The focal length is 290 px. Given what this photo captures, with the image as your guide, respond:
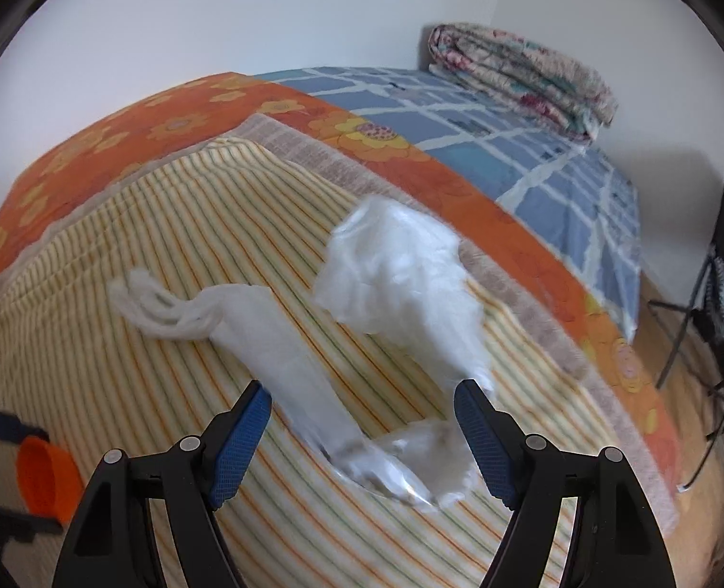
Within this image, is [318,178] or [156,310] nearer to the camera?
[156,310]

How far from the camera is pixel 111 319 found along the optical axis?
133 mm

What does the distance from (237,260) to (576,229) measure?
0.449m

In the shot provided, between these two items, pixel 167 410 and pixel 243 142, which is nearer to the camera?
pixel 167 410

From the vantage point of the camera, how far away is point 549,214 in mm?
356

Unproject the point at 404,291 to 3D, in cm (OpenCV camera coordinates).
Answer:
(1.7, -0.1, 11.5)

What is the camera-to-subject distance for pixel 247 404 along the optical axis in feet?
0.281

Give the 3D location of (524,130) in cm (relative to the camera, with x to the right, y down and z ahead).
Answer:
(45.8, -47.0, 65.0)

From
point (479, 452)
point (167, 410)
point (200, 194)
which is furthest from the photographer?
point (200, 194)

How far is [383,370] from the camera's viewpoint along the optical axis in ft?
0.485

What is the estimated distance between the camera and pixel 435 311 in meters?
0.116

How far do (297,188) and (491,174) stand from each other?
314 millimetres

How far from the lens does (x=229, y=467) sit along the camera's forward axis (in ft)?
0.212

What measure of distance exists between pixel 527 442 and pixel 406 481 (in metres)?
0.052

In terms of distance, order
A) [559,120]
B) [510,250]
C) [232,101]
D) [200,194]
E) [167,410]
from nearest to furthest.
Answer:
1. [167,410]
2. [200,194]
3. [510,250]
4. [232,101]
5. [559,120]

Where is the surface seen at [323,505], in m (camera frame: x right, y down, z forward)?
(-0.017, 0.094, 0.106)

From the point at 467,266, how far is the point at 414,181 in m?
0.127

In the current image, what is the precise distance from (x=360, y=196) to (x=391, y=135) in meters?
0.179

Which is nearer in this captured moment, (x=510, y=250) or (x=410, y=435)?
(x=410, y=435)

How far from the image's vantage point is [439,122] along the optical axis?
494 mm

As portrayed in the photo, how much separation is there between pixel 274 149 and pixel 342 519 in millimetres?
292

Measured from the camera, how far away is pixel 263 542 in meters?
0.090

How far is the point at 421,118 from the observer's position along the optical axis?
1.597 feet
